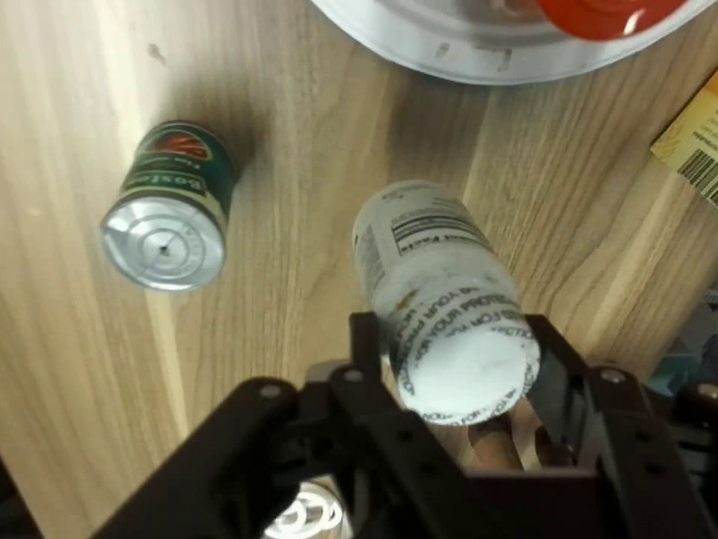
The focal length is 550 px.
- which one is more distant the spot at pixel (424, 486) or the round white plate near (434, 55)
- the round white plate near (434, 55)
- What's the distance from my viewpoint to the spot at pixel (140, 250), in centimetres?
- 20.3 cm
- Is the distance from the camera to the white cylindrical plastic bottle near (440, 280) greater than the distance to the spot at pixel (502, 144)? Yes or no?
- no
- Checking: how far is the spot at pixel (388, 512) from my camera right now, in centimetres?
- 8.6 cm
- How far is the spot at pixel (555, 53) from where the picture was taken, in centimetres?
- 22.0 cm
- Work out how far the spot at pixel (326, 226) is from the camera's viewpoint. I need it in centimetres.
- 28.4 cm
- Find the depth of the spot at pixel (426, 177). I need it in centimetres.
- 27.1 cm
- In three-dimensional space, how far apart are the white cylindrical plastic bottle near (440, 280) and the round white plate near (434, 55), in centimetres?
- 10.5 cm
